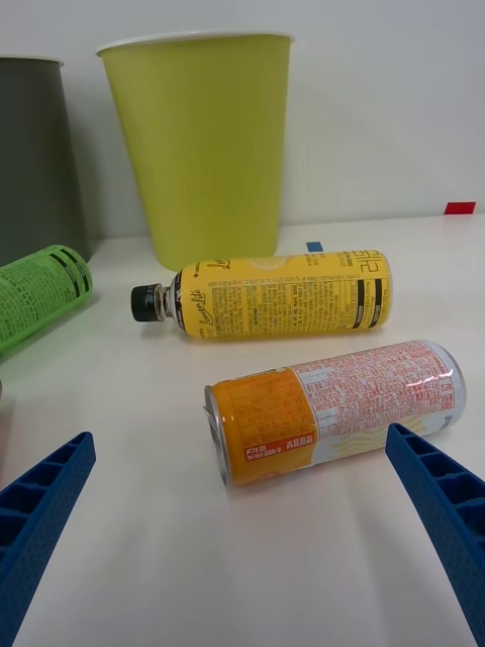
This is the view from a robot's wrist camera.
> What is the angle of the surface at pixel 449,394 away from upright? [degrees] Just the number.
28
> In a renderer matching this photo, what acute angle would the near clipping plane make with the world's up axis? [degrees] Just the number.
30
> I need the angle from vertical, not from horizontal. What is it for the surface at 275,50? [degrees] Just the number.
15
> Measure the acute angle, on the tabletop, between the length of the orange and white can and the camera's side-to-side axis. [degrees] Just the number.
15
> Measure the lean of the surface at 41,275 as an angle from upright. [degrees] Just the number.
43
